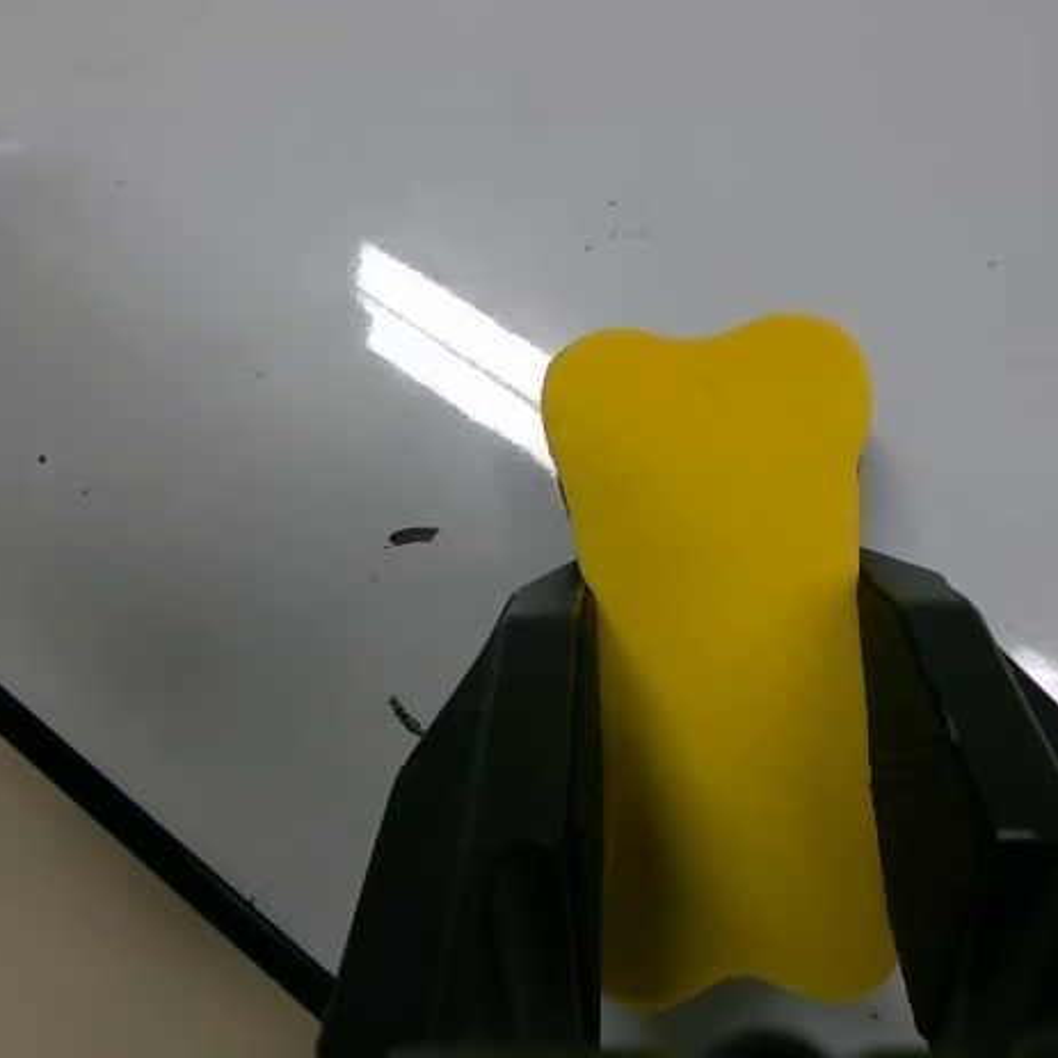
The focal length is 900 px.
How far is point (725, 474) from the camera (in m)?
0.092
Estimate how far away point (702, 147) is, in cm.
12.4
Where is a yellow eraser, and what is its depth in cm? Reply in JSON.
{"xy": [720, 650], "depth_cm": 8.7}
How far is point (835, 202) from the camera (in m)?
0.121
